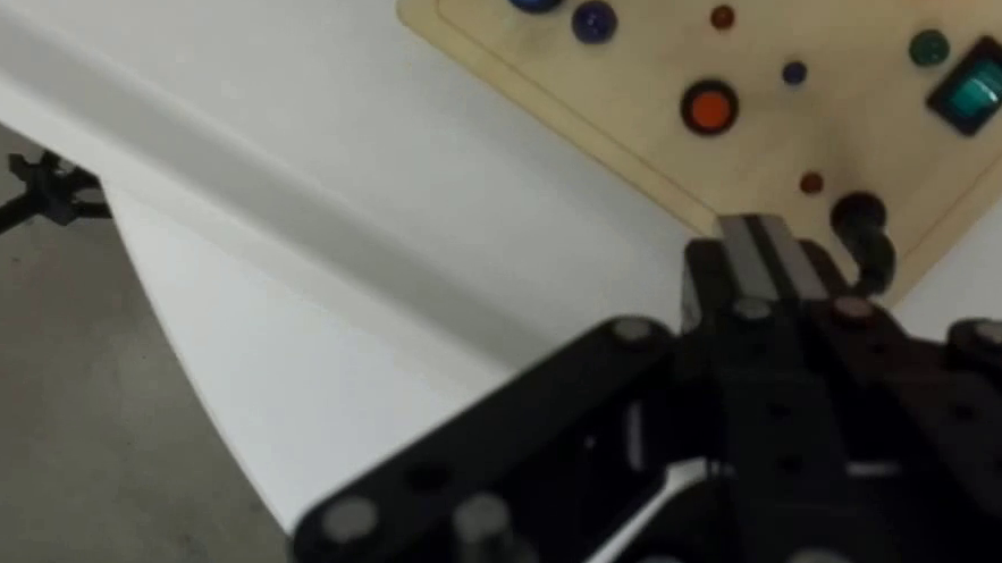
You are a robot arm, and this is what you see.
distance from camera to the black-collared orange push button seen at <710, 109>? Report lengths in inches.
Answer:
7.8 inches
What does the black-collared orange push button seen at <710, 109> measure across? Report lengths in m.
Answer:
0.014 metres
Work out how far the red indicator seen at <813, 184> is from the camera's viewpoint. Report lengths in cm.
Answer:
20.8 centimetres
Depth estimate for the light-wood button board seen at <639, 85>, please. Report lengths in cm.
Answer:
20.3 centimetres
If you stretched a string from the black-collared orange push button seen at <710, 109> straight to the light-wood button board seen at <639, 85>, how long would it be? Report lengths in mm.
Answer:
18 millimetres
